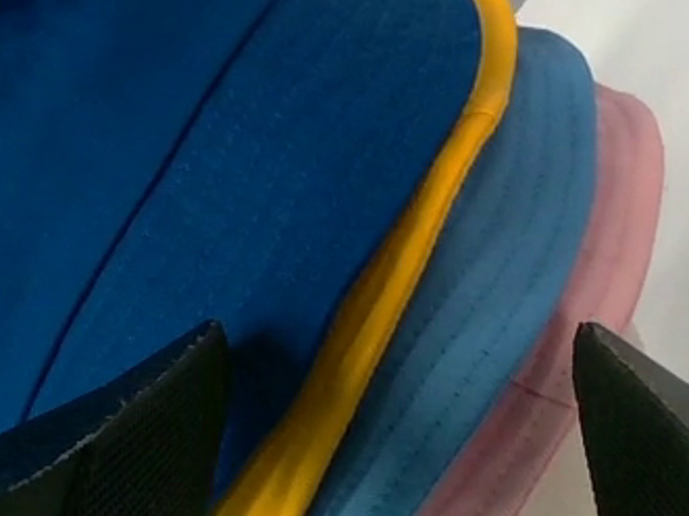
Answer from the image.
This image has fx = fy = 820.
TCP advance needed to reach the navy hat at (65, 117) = 4.8 centimetres
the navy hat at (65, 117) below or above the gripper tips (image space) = above
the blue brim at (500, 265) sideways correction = 1.9 centimetres right
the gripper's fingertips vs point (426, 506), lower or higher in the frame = higher
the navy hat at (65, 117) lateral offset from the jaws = 7.3 centimetres left
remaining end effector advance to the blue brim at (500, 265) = 1.8 centimetres
